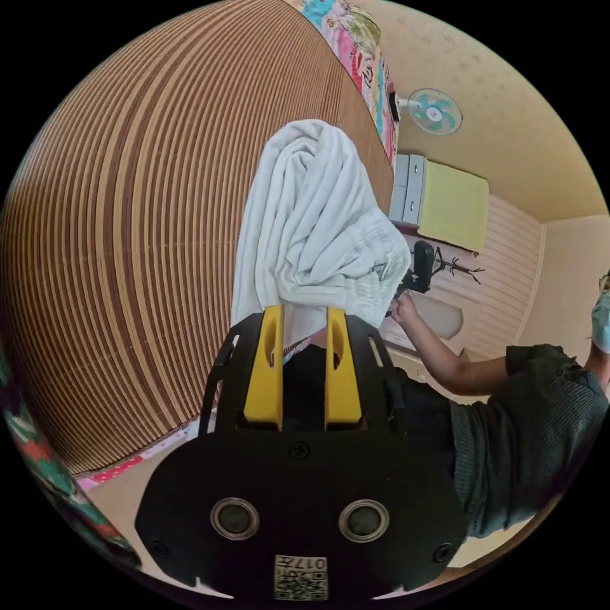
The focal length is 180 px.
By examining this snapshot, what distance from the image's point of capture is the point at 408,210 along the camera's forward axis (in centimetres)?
157.1

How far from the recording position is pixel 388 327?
2539mm

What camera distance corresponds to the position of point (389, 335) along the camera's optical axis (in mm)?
2566

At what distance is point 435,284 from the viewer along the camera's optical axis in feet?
6.703

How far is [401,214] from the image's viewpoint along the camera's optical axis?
5.332ft

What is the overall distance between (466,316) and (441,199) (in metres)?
1.598

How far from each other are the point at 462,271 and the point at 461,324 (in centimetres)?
77.2

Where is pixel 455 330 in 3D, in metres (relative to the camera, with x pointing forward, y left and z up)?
(2.089, -2.170, -0.304)

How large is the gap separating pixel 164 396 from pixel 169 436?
8.8 cm

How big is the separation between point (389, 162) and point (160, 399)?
125.6cm

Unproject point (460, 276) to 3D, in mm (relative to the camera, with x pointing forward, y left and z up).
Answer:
(1827, -2008, 447)

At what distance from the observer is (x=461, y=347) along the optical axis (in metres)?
2.093

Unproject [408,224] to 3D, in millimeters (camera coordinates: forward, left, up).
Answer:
(1670, -1109, 944)

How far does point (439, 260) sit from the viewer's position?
1.847 meters

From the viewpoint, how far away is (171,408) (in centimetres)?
19.6

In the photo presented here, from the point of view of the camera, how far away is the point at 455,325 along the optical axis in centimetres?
206.9
